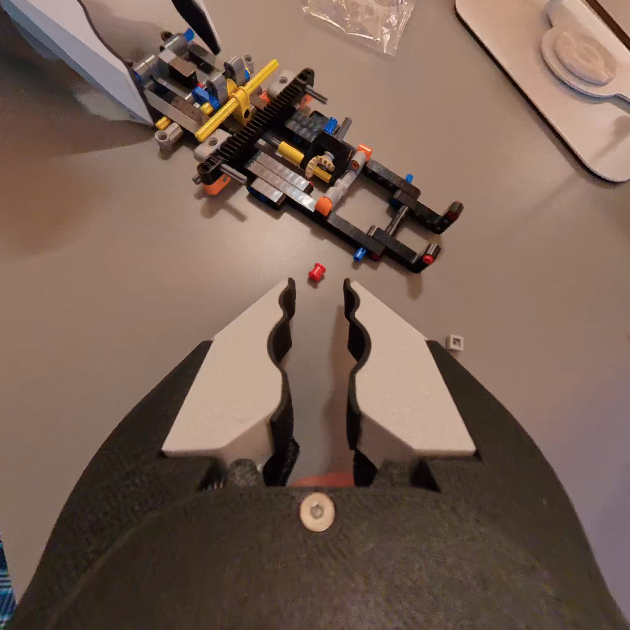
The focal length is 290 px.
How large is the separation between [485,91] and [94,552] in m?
0.341

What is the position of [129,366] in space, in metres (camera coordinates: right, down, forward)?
(-0.086, 0.023, 0.138)

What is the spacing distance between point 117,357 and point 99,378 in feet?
0.037

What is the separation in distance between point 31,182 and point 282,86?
0.148 m

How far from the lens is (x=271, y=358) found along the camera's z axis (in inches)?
3.42

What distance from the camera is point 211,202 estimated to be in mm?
168

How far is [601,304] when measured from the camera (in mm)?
195

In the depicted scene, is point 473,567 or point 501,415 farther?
point 501,415

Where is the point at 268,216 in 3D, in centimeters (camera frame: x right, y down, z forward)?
(-2.7, -5.8, 17.1)

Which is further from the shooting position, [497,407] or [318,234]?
[318,234]

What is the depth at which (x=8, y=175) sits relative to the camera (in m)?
0.152

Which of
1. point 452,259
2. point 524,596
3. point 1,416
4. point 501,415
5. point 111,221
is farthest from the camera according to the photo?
point 452,259

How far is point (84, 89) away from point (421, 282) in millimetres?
231

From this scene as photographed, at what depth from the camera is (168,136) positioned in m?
0.164

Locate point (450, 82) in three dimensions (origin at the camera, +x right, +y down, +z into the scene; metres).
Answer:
(0.111, -0.189, 0.231)

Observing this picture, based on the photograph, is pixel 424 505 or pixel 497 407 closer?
pixel 424 505

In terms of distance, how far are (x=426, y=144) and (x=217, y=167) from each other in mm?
151

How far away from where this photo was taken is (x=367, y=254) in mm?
173

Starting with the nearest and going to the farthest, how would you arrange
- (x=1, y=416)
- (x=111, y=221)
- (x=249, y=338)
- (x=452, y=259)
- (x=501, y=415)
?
(x=501, y=415)
(x=249, y=338)
(x=1, y=416)
(x=111, y=221)
(x=452, y=259)

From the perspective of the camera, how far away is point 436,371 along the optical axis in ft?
0.270

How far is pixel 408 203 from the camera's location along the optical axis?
178 mm

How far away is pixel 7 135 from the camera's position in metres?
0.158

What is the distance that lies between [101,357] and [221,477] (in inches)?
4.22
